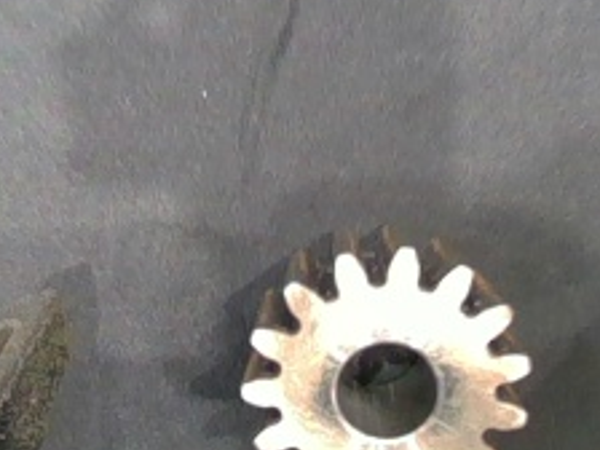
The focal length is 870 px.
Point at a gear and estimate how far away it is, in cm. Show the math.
Pixel: (384, 370)
Edge pixels: (261, 314), (494, 430)
Apparent size = √((494 - 261)² + (430 - 314)²) = 260 px
Physical size ≈ 3.8 cm
Distance = focal length · physical size / apparent size = 870 · 3.8 / 260 = 12.7 cm
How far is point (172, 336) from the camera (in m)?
0.148
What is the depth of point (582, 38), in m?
0.134
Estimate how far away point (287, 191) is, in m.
0.140
